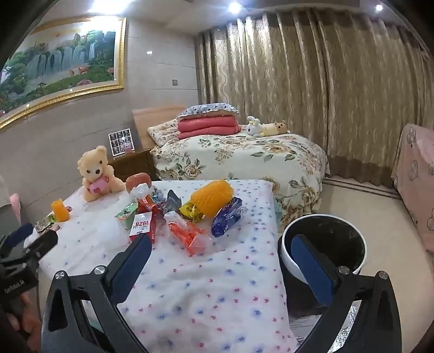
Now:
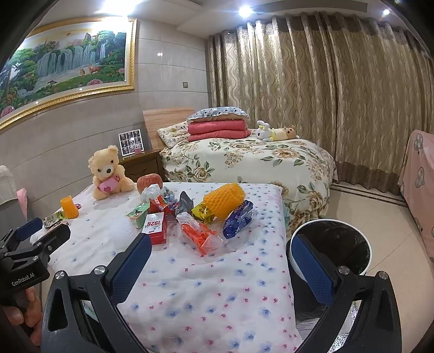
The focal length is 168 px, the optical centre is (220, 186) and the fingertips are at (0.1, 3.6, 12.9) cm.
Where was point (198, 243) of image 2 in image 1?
[185, 243]
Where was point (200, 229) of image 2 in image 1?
[188, 229]
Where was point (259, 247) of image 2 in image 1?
[249, 245]
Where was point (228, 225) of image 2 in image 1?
[216, 224]
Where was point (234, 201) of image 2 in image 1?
[222, 198]
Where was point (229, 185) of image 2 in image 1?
[216, 182]
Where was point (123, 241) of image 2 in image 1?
[113, 243]
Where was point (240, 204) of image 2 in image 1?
[229, 201]
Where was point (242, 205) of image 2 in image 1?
[231, 202]
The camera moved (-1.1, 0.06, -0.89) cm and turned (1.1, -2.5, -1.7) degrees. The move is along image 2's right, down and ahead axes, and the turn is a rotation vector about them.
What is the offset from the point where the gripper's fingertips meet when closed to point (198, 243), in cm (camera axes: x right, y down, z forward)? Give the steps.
In image 1: (185, 243)
Lens distortion: small
Without the rotation = (185, 243) rotated by (-1.1, 2.5, 1.7) degrees = (191, 245)
Parallax in x = 191 − 198 = -7 px, too small to triangulate
Depth ≈ 28.3 cm
Right of the camera ≈ -4.0 cm
Down from the camera ≈ 10.2 cm
From the fingertips = (right, down, depth) − fingertips = (-4.0, 10.2, 28.3) − (0.1, 3.6, 12.9) = (-4.1, 6.6, 15.4) cm
Between the fingers? no
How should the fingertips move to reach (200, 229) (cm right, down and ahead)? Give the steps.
In image 1: (188, 229)
Lens distortion: small
Without the rotation = (188, 229) rotated by (-1.1, 2.5, 1.7) degrees = (194, 231)
Parallax in x = 194 − 200 = -6 px, too small to triangulate
Depth ≈ 30.3 cm
Right of the camera ≈ -3.7 cm
Down from the camera ≈ 8.1 cm
From the fingertips = (right, down, depth) − fingertips = (-3.7, 8.1, 30.3) − (0.1, 3.6, 12.9) = (-3.8, 4.5, 17.4) cm
Between the fingers? no
